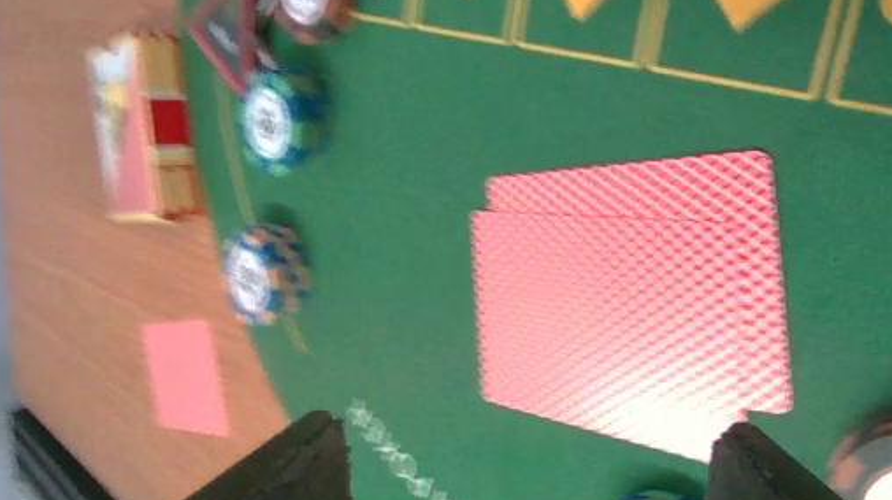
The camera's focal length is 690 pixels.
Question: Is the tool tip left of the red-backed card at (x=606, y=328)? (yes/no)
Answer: Yes

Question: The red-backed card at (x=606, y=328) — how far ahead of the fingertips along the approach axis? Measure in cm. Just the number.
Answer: 8.9

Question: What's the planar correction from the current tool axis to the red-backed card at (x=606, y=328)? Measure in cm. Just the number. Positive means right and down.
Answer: [1.9, 4.2]

